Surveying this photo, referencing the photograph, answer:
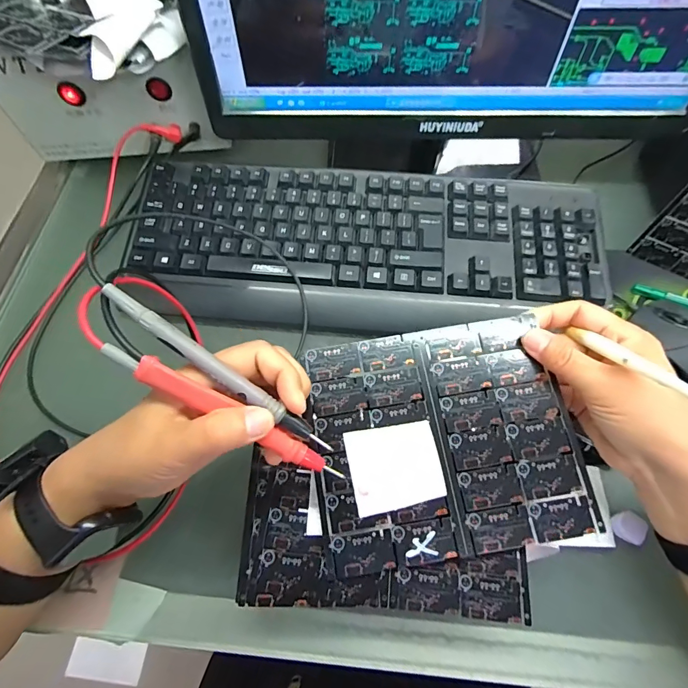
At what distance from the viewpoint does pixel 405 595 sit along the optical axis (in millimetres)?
235

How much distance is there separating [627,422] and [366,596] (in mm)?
186

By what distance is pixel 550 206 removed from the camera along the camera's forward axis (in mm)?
366

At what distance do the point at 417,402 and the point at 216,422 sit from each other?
131 millimetres

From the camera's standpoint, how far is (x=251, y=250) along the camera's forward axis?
0.35 meters

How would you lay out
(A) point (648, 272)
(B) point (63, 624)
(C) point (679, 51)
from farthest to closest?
(A) point (648, 272)
(C) point (679, 51)
(B) point (63, 624)

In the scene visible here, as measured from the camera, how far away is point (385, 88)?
1.103ft

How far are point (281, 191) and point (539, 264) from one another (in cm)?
24.4

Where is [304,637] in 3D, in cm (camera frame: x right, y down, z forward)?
(-2.7, 20.2, 27.0)

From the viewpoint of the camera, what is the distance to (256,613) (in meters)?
0.28

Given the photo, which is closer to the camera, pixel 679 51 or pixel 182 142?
pixel 679 51

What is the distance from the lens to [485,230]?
358 mm

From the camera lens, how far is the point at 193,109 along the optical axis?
39.4 centimetres

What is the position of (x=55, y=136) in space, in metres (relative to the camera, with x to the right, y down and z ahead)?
(-0.288, -0.207, 0.392)

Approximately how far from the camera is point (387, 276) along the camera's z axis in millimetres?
345

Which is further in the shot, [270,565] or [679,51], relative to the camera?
[679,51]

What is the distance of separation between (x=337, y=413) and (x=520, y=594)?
0.15 m

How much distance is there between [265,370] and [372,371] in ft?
0.27

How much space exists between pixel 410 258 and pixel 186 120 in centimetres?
27.1

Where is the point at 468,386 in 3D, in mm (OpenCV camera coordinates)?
(84, 28, 263)

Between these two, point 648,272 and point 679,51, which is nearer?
point 679,51

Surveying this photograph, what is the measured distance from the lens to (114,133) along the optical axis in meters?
0.40

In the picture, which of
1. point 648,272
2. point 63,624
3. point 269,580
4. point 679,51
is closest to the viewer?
point 269,580
